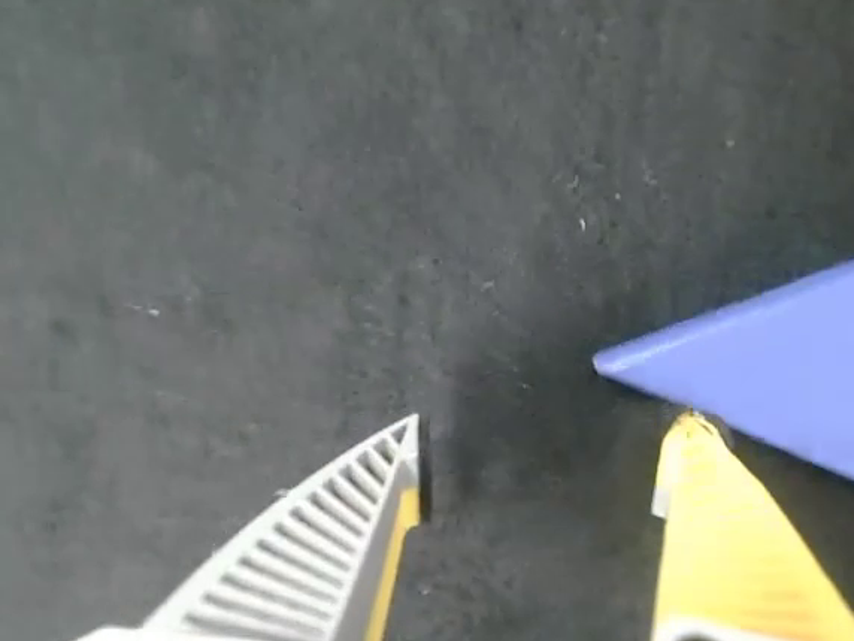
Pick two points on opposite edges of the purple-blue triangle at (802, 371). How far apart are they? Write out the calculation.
Actual span ≈ 3.4 cm
Endpoints: (772, 444), (850, 261)
Span in the image = √((850 - 772)² + (444 - 261)²) = 199 px
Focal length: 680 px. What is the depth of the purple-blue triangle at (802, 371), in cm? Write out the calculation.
Depth = focal length · actual span / span in the image = 680 · 3.4 / 199 = 11.6 cm
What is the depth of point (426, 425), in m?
0.133
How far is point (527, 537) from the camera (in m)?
0.136
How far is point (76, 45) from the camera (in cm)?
13.4
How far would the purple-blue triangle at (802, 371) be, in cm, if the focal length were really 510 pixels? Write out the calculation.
Depth = focal length · actual span / span in the image = 510 · 3.4 / 199 = 8.7 cm
